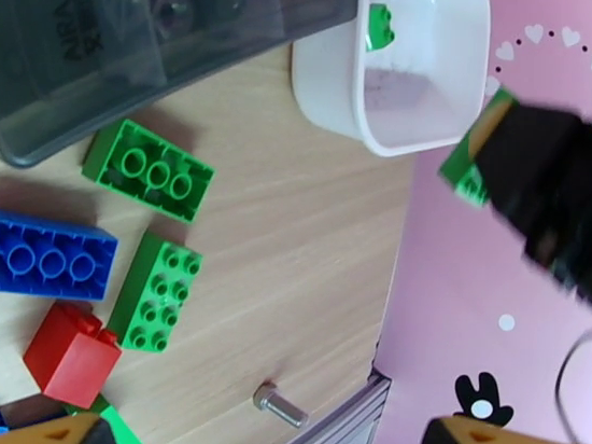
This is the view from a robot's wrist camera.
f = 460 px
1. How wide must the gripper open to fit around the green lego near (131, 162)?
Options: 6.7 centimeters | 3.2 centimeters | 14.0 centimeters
3.2 centimeters
